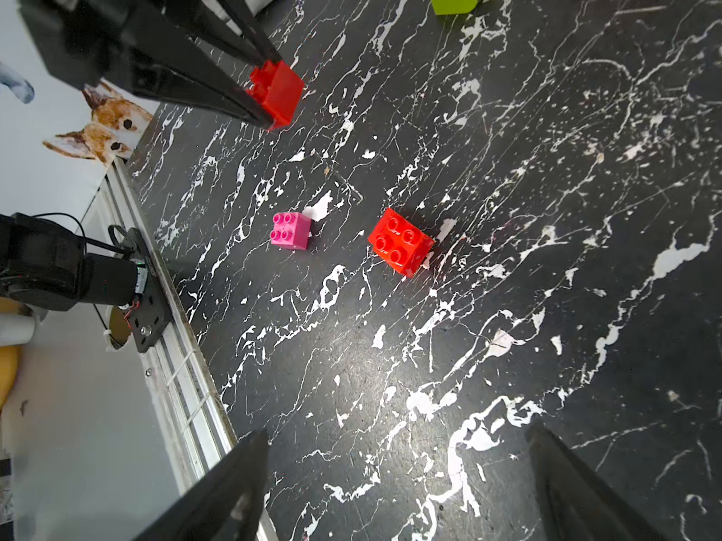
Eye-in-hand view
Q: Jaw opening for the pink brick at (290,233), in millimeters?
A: 38 mm
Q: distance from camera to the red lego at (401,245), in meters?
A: 0.218 m
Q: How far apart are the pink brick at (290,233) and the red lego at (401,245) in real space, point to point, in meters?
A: 0.136 m
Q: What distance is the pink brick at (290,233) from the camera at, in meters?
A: 0.298 m
